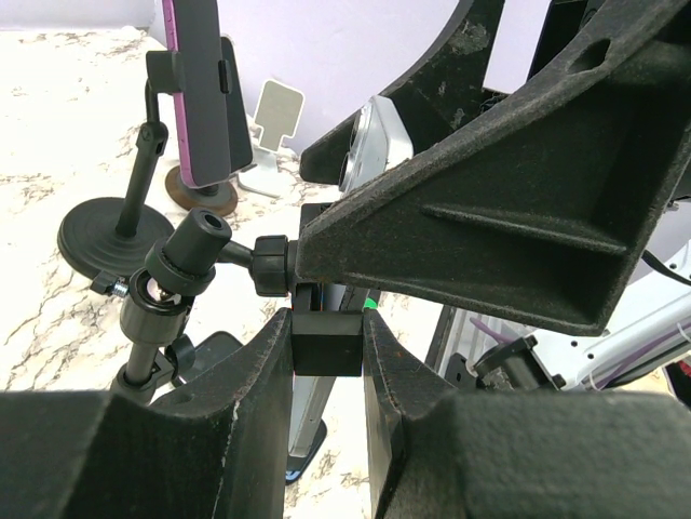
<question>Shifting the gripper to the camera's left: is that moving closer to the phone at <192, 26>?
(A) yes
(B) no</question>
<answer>A</answer>
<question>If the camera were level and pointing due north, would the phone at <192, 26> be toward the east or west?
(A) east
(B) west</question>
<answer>B</answer>
